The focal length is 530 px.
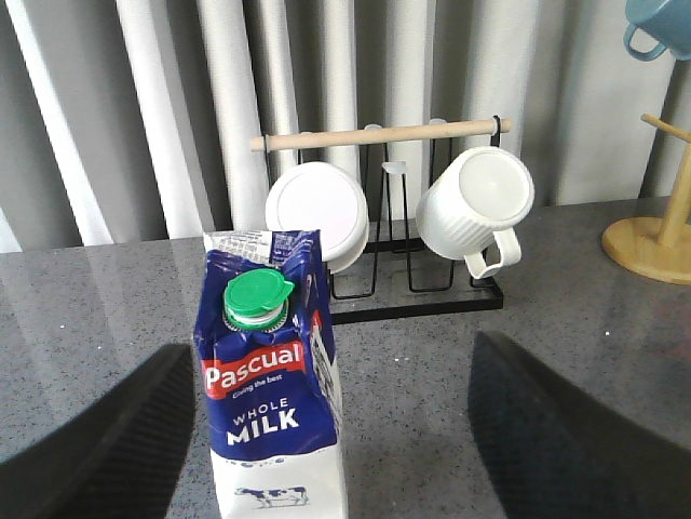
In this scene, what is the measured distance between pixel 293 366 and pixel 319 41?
0.419 m

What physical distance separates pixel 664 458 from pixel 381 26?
1.864ft

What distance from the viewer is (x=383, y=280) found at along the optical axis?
22.90 inches

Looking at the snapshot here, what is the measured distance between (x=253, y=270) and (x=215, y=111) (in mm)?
397

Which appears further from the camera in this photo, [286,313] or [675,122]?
[675,122]

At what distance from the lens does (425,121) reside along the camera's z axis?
2.026ft

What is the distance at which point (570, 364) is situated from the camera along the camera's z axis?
46.9 centimetres

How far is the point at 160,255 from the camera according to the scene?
2.140 ft

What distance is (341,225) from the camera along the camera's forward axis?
0.429 metres

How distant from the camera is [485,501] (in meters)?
0.364

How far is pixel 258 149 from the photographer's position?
49.0cm

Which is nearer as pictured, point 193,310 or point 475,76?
point 193,310

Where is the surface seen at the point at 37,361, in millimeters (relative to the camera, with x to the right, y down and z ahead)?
(-290, 118, 502)

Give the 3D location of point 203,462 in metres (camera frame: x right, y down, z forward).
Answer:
(-0.107, 0.169, 0.398)

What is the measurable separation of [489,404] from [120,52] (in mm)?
612

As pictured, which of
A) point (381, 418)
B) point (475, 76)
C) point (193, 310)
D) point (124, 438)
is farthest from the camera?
point (475, 76)

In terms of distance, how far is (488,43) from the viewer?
58.2cm

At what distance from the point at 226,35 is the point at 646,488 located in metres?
0.555

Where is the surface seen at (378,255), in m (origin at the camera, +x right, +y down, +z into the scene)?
(0.038, 0.024, 0.626)

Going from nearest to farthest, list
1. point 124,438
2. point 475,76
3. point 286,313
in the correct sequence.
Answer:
point 124,438
point 286,313
point 475,76

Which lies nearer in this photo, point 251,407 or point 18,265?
point 251,407

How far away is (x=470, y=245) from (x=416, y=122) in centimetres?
19.6

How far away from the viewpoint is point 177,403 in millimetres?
98
